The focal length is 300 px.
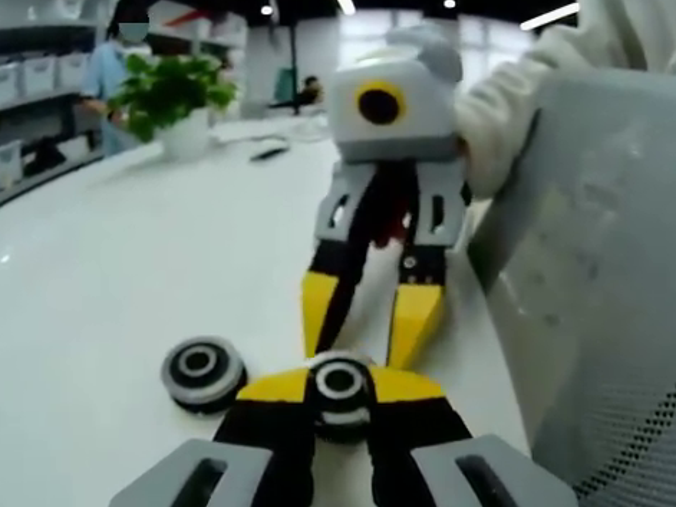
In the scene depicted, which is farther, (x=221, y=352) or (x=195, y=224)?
(x=195, y=224)

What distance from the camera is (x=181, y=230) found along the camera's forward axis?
1.009 ft

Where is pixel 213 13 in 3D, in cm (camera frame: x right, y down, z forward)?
(-165.5, -312.6, 284.5)

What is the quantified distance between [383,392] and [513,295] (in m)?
0.170

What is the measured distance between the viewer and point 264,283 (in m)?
0.223

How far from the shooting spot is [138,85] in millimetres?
550

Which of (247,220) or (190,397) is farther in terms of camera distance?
(247,220)

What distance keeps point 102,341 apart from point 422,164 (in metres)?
0.241

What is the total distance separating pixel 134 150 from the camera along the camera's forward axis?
3.291 feet

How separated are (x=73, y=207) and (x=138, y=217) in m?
0.232

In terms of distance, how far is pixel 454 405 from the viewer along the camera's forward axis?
0.420 feet

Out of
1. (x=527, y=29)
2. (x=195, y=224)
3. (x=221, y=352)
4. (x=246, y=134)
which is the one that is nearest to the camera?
(x=221, y=352)

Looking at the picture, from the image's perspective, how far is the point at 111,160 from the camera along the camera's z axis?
865mm

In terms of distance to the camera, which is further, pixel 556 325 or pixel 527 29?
pixel 527 29

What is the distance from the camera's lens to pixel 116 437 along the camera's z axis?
0.327 feet

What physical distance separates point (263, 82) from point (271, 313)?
15.267 ft

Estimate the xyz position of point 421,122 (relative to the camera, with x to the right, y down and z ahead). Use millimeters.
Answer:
(44, -67, 145)

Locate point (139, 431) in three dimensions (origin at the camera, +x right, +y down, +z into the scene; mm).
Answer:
(-95, 90, 107)

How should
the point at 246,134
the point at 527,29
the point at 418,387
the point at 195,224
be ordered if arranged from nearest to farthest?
the point at 418,387
the point at 195,224
the point at 246,134
the point at 527,29

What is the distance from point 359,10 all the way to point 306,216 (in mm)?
4969

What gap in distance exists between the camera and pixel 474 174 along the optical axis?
0.215 meters

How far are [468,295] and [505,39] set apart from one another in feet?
17.573

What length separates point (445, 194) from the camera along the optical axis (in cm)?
16.8
